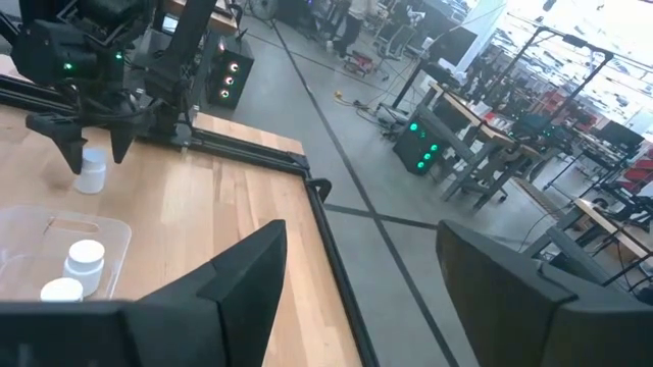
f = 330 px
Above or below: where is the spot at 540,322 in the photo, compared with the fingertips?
below

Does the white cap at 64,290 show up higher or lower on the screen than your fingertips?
lower

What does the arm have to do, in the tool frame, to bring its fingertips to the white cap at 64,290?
left 0.289 m, down 0.176 m, forward 0.189 m

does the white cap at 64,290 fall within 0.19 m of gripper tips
no

